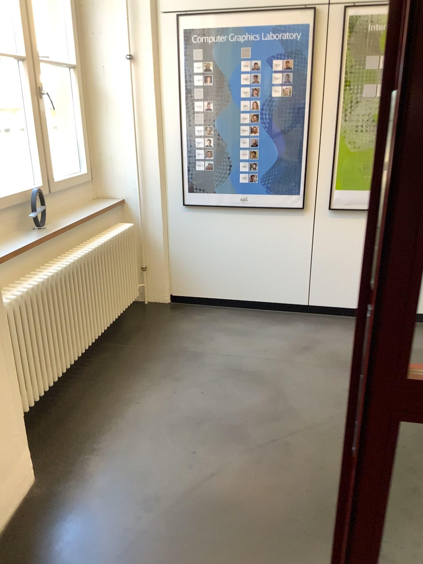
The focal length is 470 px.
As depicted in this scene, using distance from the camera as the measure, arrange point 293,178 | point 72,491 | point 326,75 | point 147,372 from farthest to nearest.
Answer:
point 293,178 → point 326,75 → point 147,372 → point 72,491

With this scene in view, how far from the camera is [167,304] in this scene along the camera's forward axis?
12.8ft

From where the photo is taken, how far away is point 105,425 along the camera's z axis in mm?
2424

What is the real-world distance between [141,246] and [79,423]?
169 cm

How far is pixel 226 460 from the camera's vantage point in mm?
2180

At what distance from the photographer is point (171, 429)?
7.87 feet

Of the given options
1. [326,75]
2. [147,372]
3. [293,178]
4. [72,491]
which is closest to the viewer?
[72,491]

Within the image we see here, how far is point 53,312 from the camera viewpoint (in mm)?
2484

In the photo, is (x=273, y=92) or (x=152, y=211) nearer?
(x=273, y=92)

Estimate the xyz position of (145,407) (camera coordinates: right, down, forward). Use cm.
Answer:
(-36, 72, 257)

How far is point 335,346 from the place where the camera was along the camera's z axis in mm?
3240

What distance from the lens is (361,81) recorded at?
10.0 ft

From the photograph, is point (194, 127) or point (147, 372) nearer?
point (147, 372)

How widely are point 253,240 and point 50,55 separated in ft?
6.15

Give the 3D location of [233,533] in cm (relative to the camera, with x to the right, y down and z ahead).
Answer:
(9, 99, 181)

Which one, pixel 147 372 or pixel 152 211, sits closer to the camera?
pixel 147 372

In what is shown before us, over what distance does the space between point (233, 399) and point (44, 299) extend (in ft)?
3.82

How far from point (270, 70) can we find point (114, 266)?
1.72m

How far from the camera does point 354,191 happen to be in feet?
10.9

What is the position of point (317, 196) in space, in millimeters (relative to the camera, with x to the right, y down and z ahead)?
(773, -578, 3395)

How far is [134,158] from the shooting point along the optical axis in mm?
3570

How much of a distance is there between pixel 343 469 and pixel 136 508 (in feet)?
4.04

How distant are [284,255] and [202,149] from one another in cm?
100
